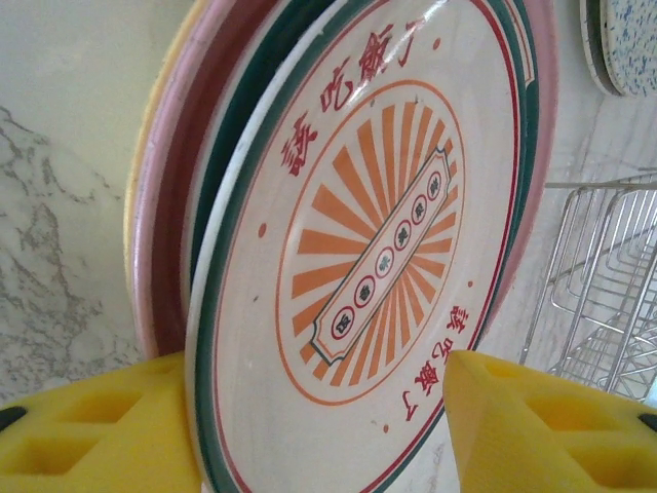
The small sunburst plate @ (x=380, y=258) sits 142mm from the camera.
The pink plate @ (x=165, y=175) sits 76mm from the camera.
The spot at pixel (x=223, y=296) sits 82mm from the camera.
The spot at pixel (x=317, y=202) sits 110mm from the camera.
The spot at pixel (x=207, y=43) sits 71mm from the camera.
